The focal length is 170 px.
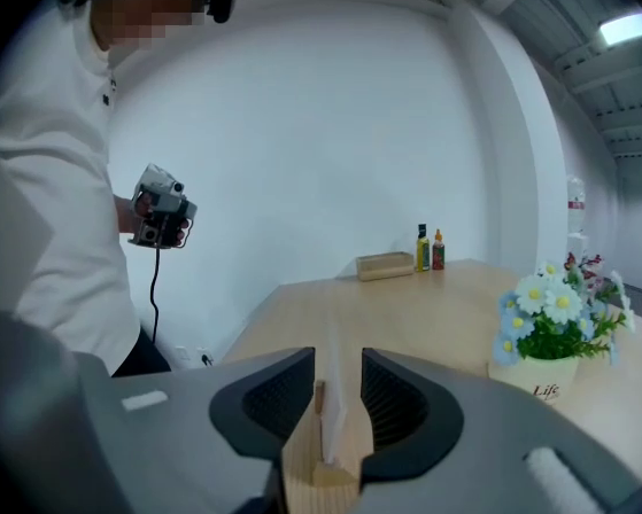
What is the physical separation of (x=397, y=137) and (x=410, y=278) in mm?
653

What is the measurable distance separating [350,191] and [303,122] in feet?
1.279

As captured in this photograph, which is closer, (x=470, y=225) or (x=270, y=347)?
(x=270, y=347)

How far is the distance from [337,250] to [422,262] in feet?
1.229

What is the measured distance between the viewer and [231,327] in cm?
83.9

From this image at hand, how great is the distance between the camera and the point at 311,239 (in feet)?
2.503

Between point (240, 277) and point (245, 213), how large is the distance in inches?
11.62

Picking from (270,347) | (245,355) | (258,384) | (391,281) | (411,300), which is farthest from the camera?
(391,281)

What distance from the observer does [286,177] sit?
0.725m

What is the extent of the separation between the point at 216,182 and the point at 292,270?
1.807ft

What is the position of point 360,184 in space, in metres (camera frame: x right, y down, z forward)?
(0.167, -0.322, 0.721)

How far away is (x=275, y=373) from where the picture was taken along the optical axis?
70 mm

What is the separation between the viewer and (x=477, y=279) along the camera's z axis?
48.3 cm

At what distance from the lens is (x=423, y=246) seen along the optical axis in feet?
2.142

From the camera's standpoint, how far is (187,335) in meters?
0.858

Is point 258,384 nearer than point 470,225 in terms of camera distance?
Yes

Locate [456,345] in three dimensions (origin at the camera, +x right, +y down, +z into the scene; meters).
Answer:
(0.244, 0.161, 0.238)

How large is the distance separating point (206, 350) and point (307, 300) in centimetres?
80.8

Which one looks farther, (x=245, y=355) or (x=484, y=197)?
(x=484, y=197)

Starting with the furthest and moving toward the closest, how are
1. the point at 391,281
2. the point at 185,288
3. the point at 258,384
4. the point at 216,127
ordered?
the point at 185,288, the point at 216,127, the point at 391,281, the point at 258,384

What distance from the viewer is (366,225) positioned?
74.8cm

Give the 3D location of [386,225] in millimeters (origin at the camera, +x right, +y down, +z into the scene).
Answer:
(294, -145, 745)

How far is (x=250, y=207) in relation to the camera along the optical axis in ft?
2.455
